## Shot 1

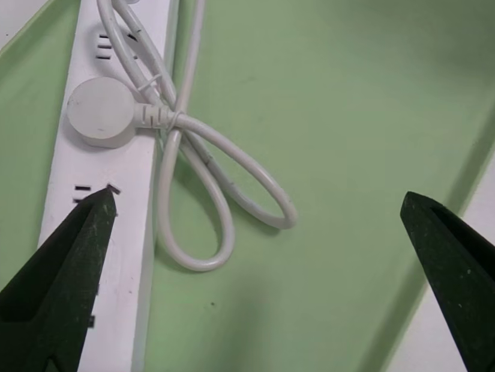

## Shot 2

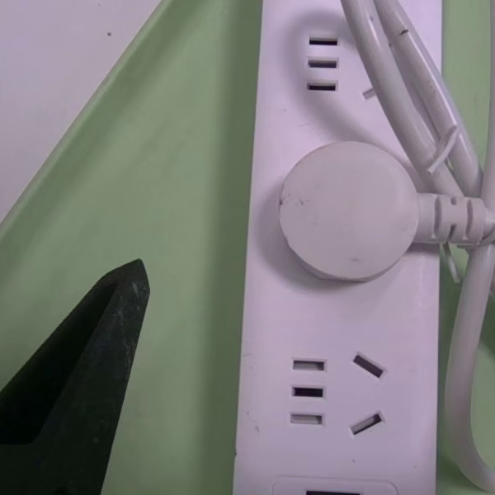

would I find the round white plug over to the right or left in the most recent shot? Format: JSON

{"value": "right"}

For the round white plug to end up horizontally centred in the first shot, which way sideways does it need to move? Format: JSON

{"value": "right"}

